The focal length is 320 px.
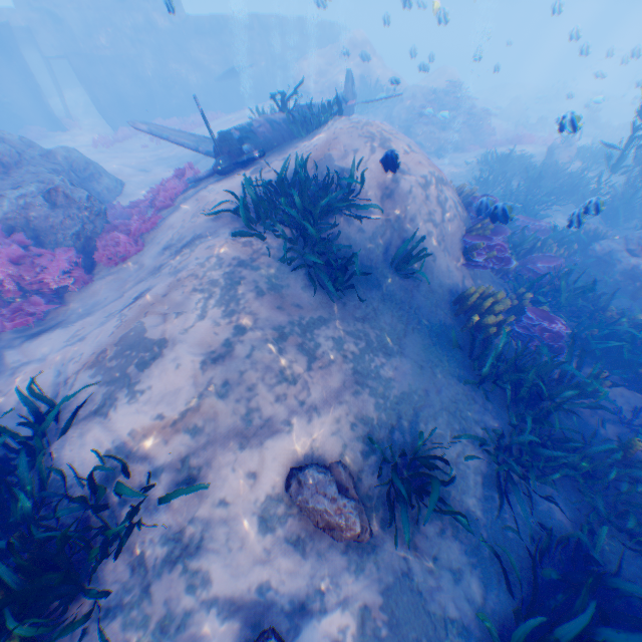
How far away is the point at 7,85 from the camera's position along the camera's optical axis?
19391 mm

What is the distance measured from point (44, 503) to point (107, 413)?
4.03 ft

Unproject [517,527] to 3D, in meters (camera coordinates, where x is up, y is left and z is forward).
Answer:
(-3.00, -2.86, 4.68)

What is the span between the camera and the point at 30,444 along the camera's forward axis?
4.38 metres

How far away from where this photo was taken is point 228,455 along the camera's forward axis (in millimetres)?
4375

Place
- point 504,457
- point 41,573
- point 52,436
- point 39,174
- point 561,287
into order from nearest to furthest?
point 41,573 → point 52,436 → point 504,457 → point 561,287 → point 39,174

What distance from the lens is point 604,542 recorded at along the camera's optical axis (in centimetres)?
472

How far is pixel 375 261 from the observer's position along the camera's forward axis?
23.8 ft

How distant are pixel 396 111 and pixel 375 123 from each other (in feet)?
51.7

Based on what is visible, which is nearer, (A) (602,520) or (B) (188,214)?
(A) (602,520)

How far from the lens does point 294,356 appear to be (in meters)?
5.16

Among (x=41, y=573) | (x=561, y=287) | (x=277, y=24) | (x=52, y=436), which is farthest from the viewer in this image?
(x=277, y=24)

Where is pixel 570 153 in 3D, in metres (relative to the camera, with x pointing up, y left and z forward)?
(8.18, -12.21, 15.72)

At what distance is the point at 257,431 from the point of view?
452cm

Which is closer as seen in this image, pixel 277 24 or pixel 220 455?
pixel 220 455

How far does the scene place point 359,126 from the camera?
8.18m

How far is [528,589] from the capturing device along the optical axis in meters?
4.27

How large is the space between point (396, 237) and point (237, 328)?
4.36 meters

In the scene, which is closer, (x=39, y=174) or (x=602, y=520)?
(x=602, y=520)

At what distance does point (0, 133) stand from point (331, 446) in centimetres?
1608

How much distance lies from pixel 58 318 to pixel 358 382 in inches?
268

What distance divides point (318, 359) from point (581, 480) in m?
4.78

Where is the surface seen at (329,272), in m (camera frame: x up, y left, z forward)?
(1.02, -0.18, 6.71)
